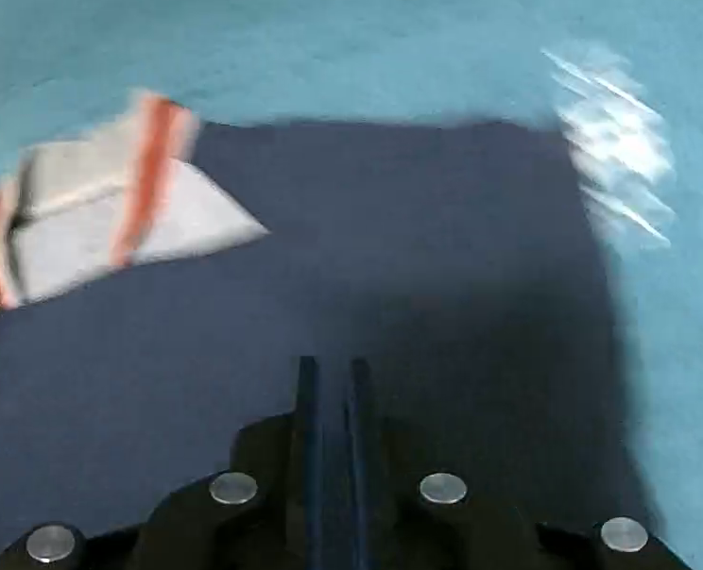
How far is the spot at (x=20, y=24) beyond the spot at (x=46, y=274) as seen from the camera?
Answer: 5.3 inches
What depth does the camera see the spot at (x=391, y=342) at?
Answer: 8.3 inches
How far back is the spot at (x=356, y=237) relative to the spot at (x=528, y=477), as seen by the camera?
Answer: 2.1 inches
